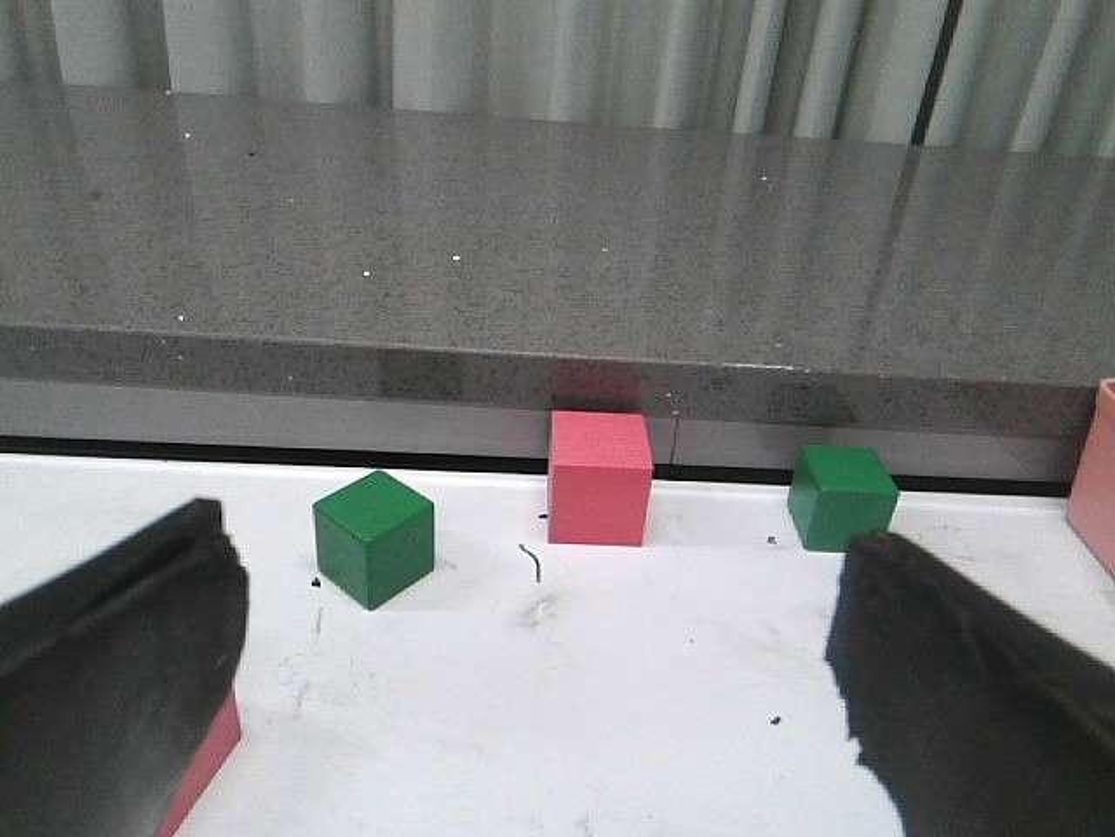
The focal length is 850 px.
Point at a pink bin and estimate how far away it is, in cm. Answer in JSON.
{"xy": [1089, 513], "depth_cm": 55.4}
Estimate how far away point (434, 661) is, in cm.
44.2
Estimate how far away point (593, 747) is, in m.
0.405
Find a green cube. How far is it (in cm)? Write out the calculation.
Pixel: (373, 527)
Edge pixels: (321, 571), (428, 500)
Size in the image = √((428 - 321)² + (571 - 500)²) = 128 px
True size ≈ 7.4 cm
Distance from the camera = focal length × true size / size in the image = 850 × 7.4 / 128 = 49.1 cm
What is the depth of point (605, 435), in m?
0.528
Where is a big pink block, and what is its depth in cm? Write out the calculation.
Pixel: (601, 466)
Edge pixels: (597, 542), (603, 413)
Size in the image = √((603 - 597)² + (542 - 413)²) = 129 px
True size ≈ 8.0 cm
Distance from the camera = focal length × true size / size in the image = 850 × 8.0 / 129 = 52.7 cm
